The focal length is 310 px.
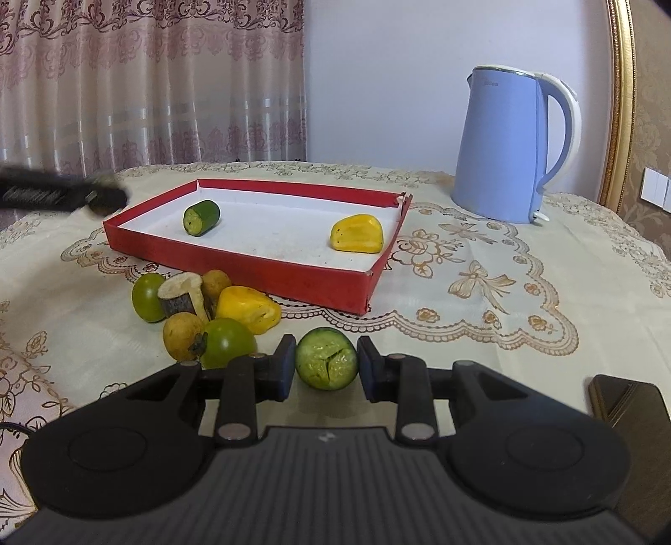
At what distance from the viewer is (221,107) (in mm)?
1044

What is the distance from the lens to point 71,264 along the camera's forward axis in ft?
0.934

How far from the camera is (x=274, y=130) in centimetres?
130.2

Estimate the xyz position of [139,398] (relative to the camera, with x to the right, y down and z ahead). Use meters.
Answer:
(-0.049, 0.035, 0.067)

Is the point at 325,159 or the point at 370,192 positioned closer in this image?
the point at 370,192

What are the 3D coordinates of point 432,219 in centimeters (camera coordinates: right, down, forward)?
(13.9, -6.1, 39.0)

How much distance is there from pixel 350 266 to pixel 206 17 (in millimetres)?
1141

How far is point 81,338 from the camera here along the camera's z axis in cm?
18.4

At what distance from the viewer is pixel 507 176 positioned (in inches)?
14.96

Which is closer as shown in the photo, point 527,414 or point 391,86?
point 527,414

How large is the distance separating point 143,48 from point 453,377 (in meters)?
1.166

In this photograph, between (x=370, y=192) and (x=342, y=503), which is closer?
(x=342, y=503)

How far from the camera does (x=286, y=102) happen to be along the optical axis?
1.285 m

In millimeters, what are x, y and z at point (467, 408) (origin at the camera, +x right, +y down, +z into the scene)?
(36, 36, 67)

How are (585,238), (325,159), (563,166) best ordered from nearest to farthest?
(563,166)
(585,238)
(325,159)

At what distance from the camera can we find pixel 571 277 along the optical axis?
26.3cm

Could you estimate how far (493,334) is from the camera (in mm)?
200

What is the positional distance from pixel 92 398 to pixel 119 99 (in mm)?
1064

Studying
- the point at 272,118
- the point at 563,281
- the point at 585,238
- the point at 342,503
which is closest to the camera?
the point at 342,503

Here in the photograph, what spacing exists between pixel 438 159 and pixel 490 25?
0.563 meters

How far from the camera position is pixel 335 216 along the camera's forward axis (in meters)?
0.378

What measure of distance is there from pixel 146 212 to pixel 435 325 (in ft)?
1.208

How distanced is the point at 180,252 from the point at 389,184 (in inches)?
15.49
